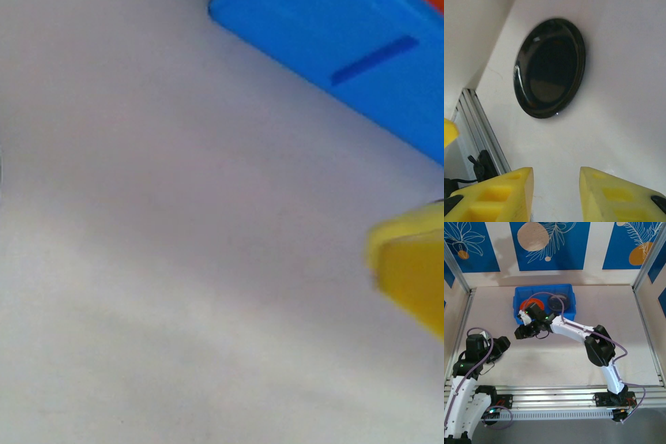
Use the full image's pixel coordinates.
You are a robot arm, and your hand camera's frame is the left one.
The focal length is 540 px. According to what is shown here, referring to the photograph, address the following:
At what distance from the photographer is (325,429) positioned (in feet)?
1.042

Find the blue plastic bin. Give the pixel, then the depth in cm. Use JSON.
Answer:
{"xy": [398, 59], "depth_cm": 30.7}

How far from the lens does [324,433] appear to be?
0.317 metres

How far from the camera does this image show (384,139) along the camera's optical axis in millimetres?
394

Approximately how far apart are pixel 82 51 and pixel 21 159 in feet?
0.220

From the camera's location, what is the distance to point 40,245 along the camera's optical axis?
0.785ft

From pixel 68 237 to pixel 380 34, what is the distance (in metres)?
0.197

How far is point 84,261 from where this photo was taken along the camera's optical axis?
0.250 meters

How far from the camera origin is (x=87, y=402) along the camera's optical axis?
0.240 m

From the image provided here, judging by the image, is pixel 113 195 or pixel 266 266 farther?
pixel 266 266

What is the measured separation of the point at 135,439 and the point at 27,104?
0.544ft

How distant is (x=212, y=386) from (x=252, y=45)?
20.4 centimetres

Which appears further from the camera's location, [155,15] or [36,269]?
[155,15]

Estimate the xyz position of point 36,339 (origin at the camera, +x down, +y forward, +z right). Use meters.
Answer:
(0.052, 0.231, -0.082)

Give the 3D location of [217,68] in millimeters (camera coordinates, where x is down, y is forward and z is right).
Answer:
(-90, 316, -3)

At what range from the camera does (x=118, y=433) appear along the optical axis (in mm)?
245

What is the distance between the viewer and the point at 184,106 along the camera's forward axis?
298mm
